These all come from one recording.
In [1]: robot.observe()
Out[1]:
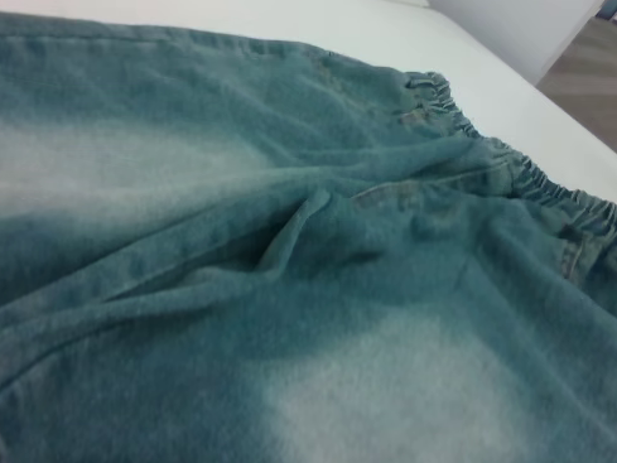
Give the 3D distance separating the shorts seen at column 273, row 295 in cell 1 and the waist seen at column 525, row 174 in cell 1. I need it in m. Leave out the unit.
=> 0.293
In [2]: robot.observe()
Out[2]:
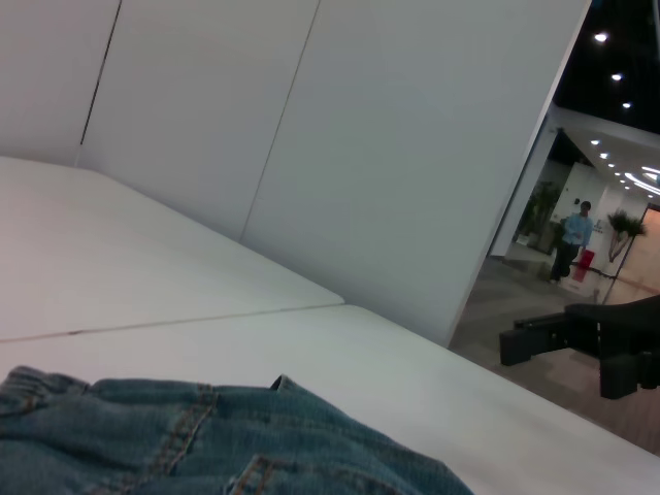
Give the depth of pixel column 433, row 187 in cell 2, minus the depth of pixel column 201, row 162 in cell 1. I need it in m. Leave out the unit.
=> 0.564
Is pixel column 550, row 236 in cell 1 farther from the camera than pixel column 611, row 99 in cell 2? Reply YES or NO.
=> NO
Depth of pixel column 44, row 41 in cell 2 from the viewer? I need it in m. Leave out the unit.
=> 1.065
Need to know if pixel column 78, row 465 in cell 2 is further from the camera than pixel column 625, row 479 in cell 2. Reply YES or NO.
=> NO
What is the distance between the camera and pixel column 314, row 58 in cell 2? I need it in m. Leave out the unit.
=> 1.026
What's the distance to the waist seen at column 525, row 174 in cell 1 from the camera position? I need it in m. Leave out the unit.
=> 0.545
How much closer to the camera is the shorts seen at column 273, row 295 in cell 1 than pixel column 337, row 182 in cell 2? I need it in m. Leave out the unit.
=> 0.688
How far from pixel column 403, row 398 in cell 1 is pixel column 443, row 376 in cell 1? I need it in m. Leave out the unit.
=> 0.035
